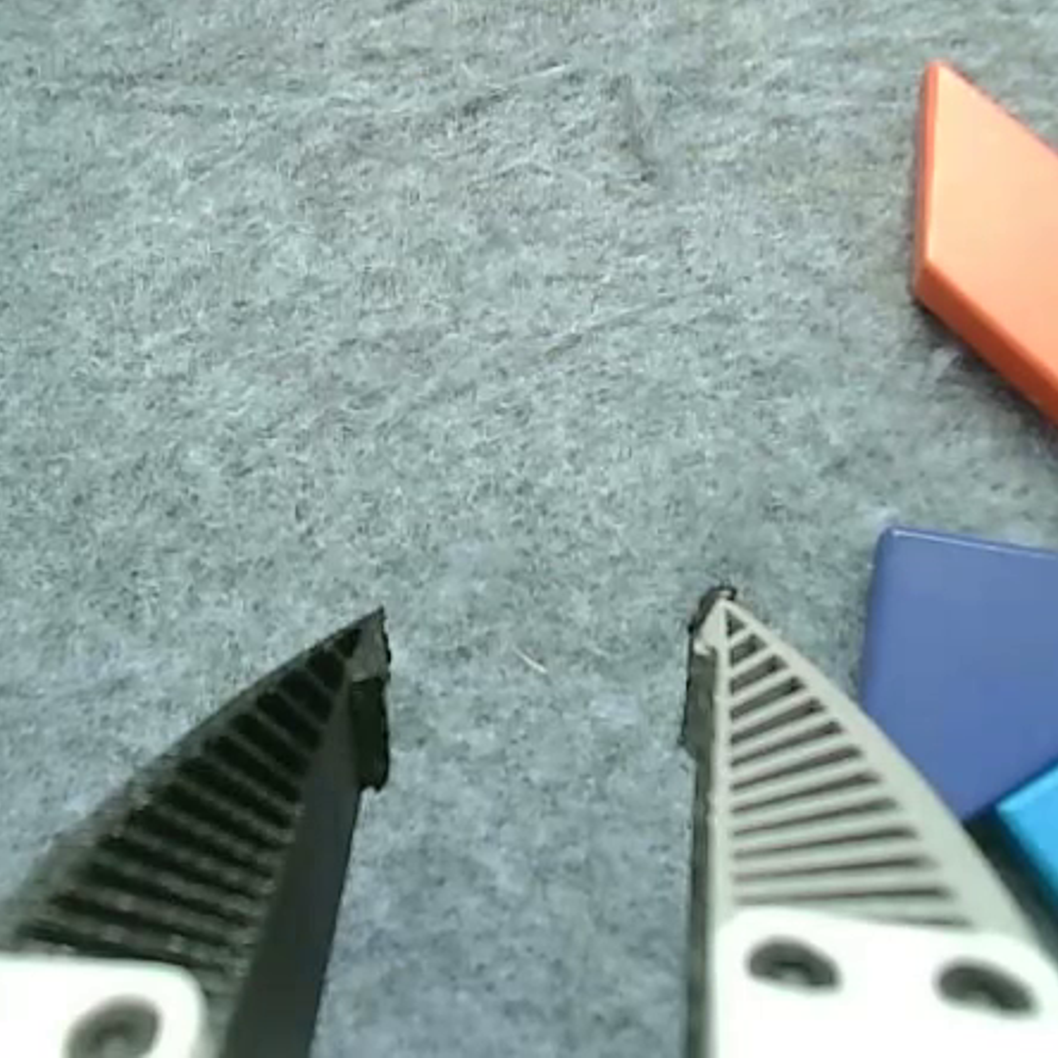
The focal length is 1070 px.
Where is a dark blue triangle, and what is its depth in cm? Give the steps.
Location: (1006, 654)
Edges: (1013, 790), (1051, 555)
Apparent size = sqrt((1051 - 1013)**2 + (790 - 555)**2) = 238 px
True size ~ 2.9 cm
Depth = focal length * true size / apparent size = 1070 * 2.9 / 238 = 13.0 cm
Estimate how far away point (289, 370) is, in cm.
17.6
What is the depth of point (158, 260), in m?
0.188
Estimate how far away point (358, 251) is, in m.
0.179
